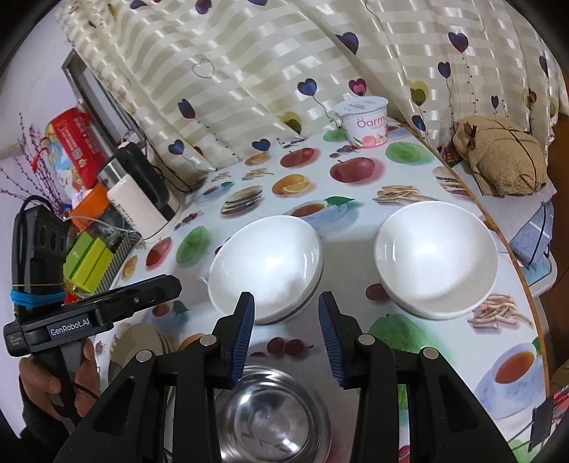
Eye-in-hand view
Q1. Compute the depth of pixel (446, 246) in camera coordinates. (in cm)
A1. 16.9 centimeters

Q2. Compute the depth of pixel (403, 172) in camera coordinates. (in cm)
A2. 30.0 centimeters

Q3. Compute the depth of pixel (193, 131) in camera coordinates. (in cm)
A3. 51.8 centimeters

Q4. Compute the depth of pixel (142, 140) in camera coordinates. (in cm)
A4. 54.1 centimeters

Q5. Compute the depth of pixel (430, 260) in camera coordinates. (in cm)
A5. 18.4 centimeters

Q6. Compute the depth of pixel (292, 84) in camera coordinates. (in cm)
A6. 42.2 centimeters

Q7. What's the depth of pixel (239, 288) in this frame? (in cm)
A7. 20.8 centimeters

